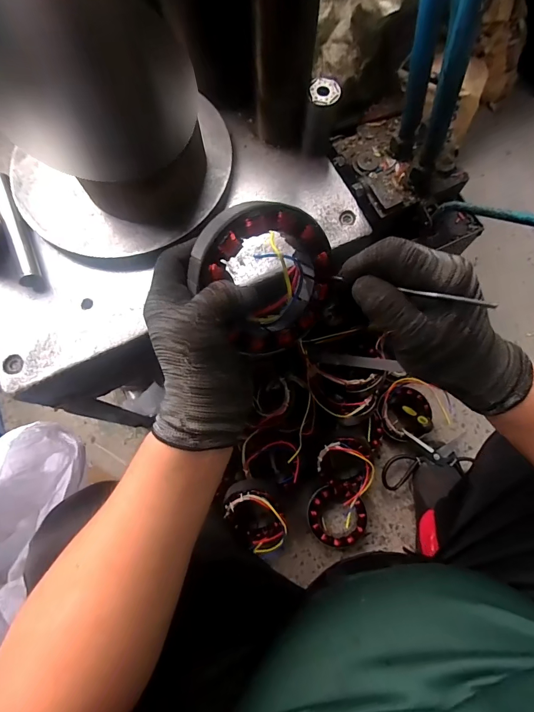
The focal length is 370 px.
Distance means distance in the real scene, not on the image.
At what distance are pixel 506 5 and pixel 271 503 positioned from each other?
113.1cm

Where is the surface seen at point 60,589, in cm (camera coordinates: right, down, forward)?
(-14.0, 15.9, 25.1)

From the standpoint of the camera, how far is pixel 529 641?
10.85 inches

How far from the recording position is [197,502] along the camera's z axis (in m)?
0.279

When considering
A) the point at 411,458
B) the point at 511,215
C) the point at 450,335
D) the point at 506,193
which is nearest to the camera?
the point at 450,335

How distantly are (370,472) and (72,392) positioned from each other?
1.744 ft

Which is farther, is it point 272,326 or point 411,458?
point 411,458

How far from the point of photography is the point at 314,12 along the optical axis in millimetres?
354

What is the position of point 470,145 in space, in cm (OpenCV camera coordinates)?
(58.8, -60.9, 106.4)

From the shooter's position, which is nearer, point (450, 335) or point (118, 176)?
point (450, 335)

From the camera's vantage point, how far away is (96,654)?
24.0 cm

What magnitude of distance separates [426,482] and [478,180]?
863mm

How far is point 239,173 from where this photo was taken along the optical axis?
46.5cm

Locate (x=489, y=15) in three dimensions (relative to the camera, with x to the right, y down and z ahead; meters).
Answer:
(0.477, -0.732, 0.791)

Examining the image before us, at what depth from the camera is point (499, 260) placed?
3.061 feet

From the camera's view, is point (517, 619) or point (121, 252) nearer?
point (517, 619)

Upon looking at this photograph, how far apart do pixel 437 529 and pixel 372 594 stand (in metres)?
0.398

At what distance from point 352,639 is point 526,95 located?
4.582 feet

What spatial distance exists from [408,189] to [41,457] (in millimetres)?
622

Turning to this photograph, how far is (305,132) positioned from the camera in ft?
1.464

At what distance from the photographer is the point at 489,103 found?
40.38 inches

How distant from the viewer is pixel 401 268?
0.828 feet

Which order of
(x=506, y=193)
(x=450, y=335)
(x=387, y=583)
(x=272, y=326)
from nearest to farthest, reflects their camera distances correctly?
(x=450, y=335)
(x=272, y=326)
(x=387, y=583)
(x=506, y=193)
